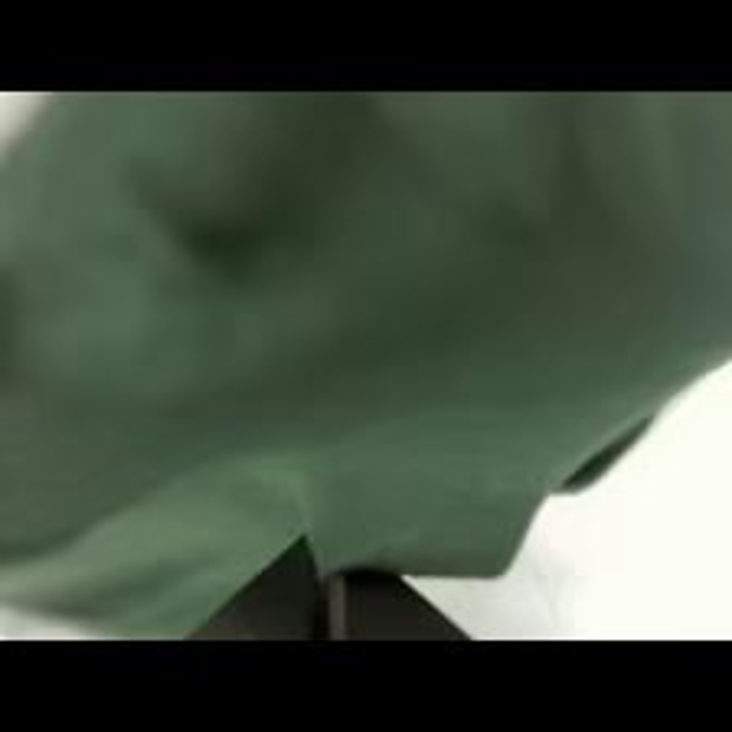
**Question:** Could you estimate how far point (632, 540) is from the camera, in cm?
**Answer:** 28.4 cm.

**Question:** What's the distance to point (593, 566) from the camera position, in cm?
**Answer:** 29.5 cm.

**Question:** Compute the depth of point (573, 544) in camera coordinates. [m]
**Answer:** 0.296 m.

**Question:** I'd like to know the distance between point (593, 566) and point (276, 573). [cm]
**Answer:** 17.9 cm.

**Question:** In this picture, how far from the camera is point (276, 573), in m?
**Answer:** 0.162 m.

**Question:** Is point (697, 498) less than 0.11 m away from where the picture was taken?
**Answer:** No.

